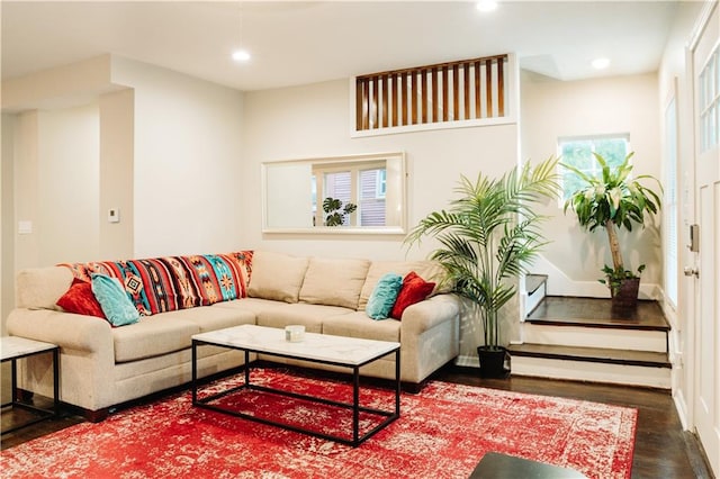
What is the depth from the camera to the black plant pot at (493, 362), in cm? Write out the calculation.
Opposite edges: (479, 361), (510, 361)
True span across the line of sight ≈ 24.9 cm
Span in pixels = 510 − 479 = 31 px
Focal length ≈ 530 px
Distance = focal length × true span / span in pixels = 530 × 24.9 / 31 = 425.7 cm
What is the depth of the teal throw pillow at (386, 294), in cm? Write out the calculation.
Opposite edges: (393, 273), (374, 319)
True span across the line of sight ≈ 38.4 cm
Span in pixels = √((393 − 374)² + (319 − 273)²) = 50 px
Distance = focal length × true span / span in pixels = 530 × 38.4 / 50 = 407.0 cm
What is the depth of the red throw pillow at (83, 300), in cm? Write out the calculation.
Opposite edges: (56, 304), (99, 304)
True span across the line of sight ≈ 28.4 cm
Span in pixels = 99 − 56 = 43 px
Distance = focal length × true span / span in pixels = 530 × 28.4 / 43 = 350.0 cm
